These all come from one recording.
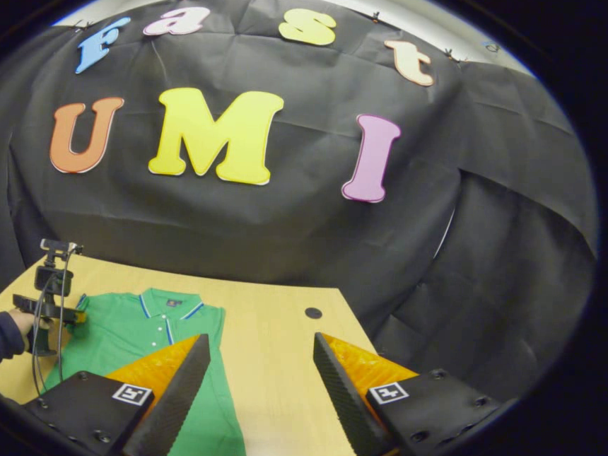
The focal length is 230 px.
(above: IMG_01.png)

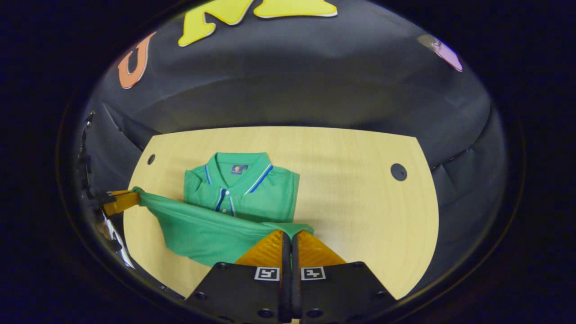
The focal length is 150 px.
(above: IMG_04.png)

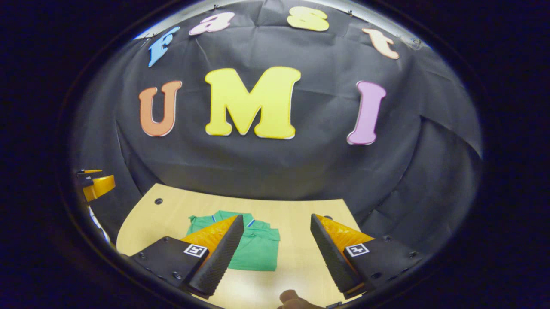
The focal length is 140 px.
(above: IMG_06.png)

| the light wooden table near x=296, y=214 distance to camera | 59.9cm. |
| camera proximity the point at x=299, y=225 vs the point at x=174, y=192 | The point at x=299, y=225. |
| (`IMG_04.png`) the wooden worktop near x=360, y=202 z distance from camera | 28.6cm. |
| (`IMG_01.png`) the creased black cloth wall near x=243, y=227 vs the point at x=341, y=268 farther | The point at x=341, y=268. |
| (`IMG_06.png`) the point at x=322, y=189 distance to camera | 64.3cm. |
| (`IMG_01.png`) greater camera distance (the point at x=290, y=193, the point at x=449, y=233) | The point at x=449, y=233. |
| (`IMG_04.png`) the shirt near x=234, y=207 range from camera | 28.8cm. |
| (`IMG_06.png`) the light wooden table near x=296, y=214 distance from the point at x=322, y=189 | 18.8cm. |
